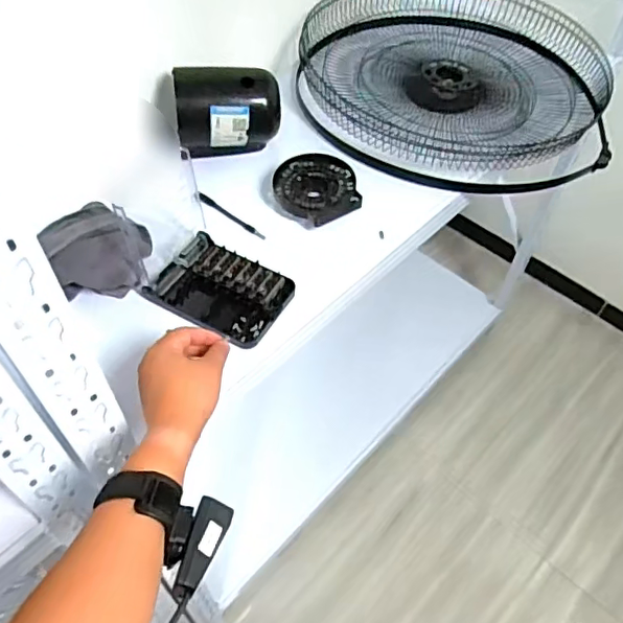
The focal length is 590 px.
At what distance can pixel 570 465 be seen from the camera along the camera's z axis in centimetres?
155.5

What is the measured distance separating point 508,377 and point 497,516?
42.0cm

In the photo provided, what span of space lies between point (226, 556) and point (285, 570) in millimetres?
220

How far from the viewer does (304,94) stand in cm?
99.5

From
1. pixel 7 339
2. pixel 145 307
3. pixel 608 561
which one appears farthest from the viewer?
pixel 608 561

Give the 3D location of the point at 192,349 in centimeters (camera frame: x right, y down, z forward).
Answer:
(-11.5, 3.7, 56.8)

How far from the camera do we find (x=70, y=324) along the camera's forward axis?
28.10 inches

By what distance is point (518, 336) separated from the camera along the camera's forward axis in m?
1.81

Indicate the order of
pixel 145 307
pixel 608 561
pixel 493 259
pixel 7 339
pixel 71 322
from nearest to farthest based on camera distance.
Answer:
pixel 7 339 → pixel 71 322 → pixel 145 307 → pixel 608 561 → pixel 493 259

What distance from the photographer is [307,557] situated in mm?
1425

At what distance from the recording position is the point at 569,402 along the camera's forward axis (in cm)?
166.9

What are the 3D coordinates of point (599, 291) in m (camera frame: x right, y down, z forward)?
(0.902, -0.064, 1.839)

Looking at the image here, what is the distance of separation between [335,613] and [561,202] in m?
1.38

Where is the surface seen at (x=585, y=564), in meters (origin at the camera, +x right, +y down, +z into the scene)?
(0.661, 0.610, 1.415)

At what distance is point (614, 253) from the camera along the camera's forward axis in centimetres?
182.7

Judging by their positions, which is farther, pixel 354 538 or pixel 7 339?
pixel 354 538

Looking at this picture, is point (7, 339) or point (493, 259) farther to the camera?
point (493, 259)

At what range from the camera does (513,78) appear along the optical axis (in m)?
1.00

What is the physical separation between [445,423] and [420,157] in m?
0.84

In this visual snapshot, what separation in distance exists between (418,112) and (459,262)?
104.2 centimetres

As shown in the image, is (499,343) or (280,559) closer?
(280,559)

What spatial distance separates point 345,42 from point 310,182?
0.35 m

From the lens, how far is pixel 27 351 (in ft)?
1.32
